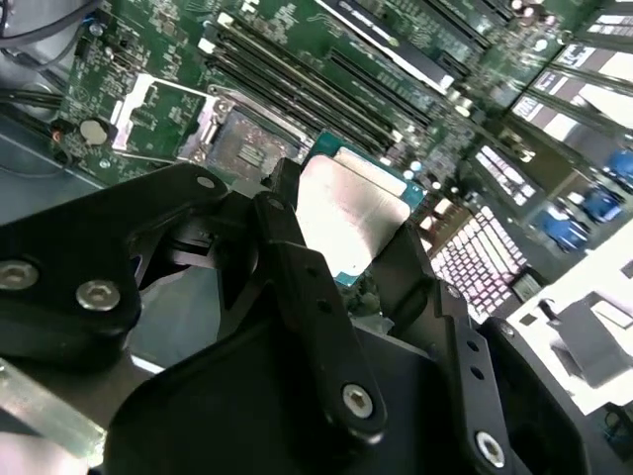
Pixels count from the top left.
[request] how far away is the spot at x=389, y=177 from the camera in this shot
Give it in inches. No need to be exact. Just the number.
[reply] 6
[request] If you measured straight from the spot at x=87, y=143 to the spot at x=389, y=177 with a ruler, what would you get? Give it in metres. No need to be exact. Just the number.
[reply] 0.28
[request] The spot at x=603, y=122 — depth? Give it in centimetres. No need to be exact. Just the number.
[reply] 20
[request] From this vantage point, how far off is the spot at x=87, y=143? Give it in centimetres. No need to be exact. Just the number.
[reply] 31
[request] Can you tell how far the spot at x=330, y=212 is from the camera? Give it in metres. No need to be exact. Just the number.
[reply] 0.15
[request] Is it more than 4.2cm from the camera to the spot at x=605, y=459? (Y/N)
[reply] Y
